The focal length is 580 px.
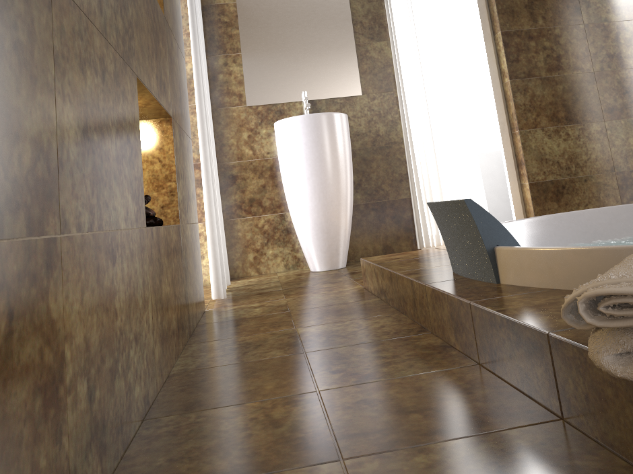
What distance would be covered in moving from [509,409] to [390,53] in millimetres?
3162

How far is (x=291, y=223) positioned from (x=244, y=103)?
0.83m

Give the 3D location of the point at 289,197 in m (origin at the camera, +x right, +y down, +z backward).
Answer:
(-0.16, -0.23, -3.46)

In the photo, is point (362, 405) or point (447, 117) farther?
point (447, 117)

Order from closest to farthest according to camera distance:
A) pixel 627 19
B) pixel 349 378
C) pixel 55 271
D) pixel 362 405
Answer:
pixel 55 271 → pixel 362 405 → pixel 349 378 → pixel 627 19

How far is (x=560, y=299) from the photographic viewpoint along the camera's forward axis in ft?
3.83

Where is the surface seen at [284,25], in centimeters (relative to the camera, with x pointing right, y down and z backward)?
(-22, -140, -371)

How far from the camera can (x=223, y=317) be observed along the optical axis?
2.29m

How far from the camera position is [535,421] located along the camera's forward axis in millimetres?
947

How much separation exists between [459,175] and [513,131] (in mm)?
564

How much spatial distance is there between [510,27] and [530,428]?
141 inches

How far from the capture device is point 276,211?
148 inches

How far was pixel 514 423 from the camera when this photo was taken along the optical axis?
951 millimetres

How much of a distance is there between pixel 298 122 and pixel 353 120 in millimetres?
588

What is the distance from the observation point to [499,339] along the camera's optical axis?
44.9 inches

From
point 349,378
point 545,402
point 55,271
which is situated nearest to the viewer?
point 55,271

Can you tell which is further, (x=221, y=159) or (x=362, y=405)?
(x=221, y=159)

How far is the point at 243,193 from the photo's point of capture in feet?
12.2

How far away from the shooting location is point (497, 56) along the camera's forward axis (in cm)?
399

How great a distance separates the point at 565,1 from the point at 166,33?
320cm

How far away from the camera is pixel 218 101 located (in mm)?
3691

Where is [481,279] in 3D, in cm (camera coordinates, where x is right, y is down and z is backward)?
(42, 10, -152)

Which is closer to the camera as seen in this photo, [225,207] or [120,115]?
[120,115]
